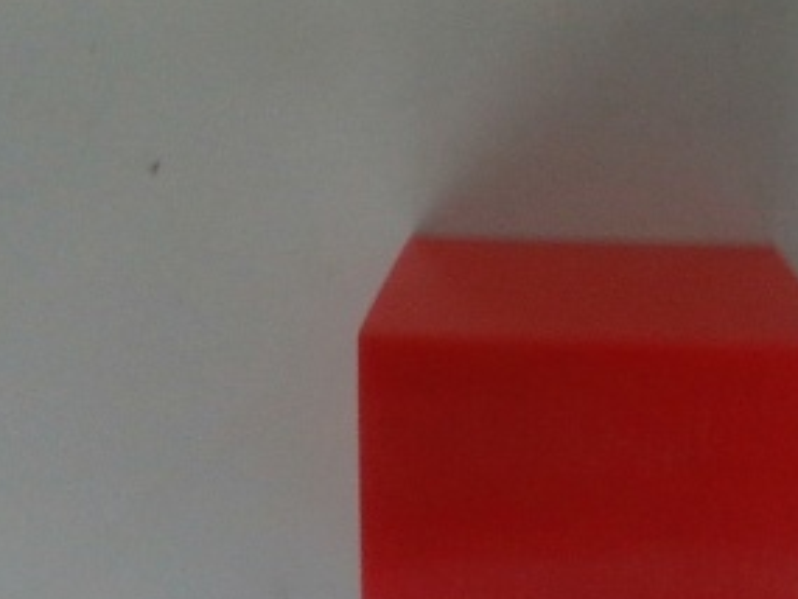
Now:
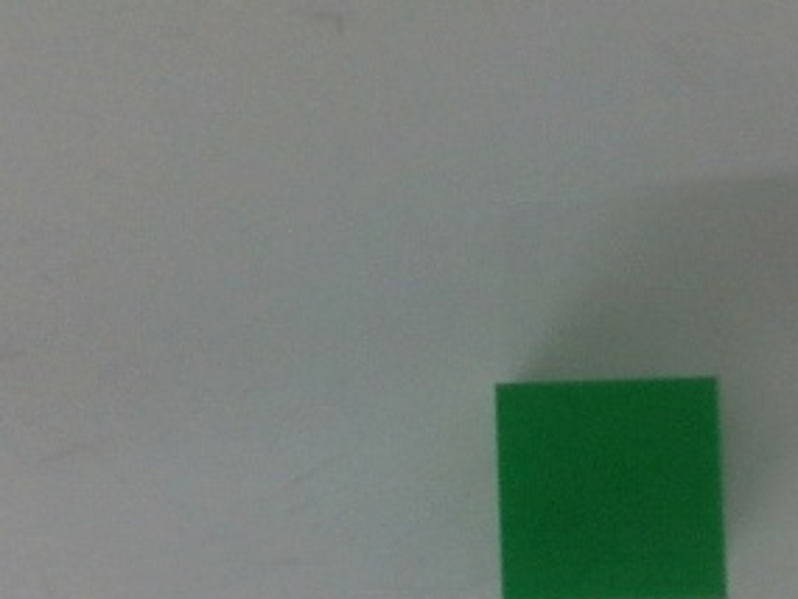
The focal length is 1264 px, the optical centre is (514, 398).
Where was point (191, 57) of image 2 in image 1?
out of view
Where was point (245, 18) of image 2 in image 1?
out of view
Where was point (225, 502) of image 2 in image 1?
out of view
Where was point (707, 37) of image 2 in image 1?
out of view
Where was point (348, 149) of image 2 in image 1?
out of view
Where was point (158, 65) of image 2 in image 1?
out of view
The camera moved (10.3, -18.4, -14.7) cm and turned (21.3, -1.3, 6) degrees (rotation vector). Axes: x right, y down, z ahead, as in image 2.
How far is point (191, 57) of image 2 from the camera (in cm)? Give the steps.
In image 1: out of view, so can't triangulate
Depth by eye ≈ 33.5 cm
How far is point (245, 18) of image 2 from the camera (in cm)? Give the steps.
In image 1: out of view, so can't triangulate
Depth by eye ≈ 33.5 cm
